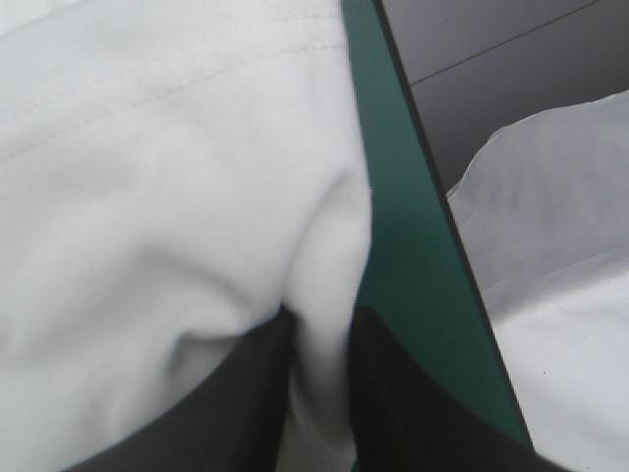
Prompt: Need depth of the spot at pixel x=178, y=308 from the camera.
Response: 0.109 m

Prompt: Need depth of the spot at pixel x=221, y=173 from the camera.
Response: 0.104 m

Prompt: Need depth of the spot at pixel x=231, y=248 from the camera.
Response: 0.106 m

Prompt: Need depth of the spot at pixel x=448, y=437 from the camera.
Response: 0.068 m

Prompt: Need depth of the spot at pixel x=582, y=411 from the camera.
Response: 0.278 m

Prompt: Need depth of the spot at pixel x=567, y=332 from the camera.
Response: 0.275 m

